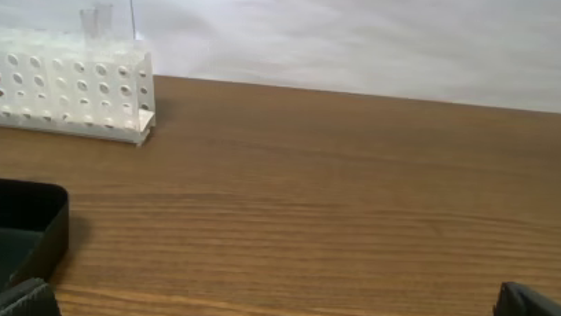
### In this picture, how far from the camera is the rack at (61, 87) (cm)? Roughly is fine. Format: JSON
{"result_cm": 44}

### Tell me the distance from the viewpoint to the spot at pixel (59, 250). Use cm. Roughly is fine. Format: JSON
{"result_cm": 32}

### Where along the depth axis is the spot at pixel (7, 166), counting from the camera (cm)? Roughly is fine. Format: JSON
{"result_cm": 42}

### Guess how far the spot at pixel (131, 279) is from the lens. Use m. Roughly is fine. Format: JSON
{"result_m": 0.32}

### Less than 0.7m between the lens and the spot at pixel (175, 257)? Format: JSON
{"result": true}

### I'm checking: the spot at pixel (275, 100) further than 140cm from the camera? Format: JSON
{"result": false}

